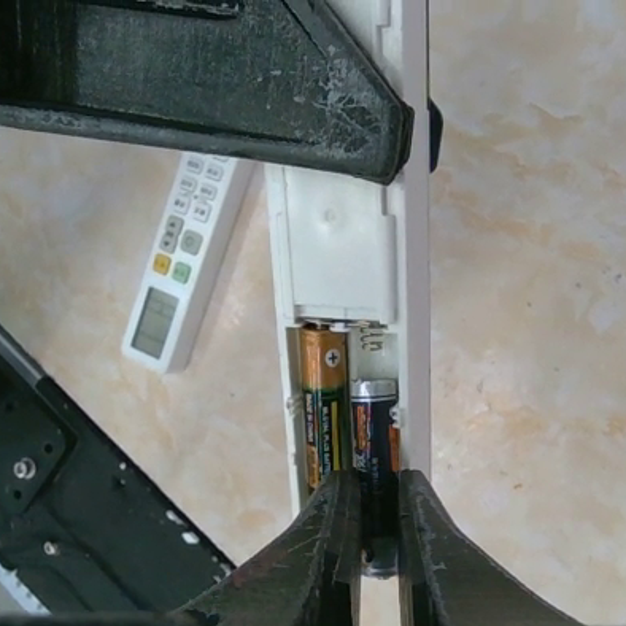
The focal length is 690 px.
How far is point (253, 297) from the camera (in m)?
0.399
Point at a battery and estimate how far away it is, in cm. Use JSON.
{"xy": [374, 396], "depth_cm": 14.2}
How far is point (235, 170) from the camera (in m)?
0.382
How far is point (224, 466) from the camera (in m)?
0.410
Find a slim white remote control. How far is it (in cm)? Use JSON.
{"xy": [196, 226], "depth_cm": 38.5}
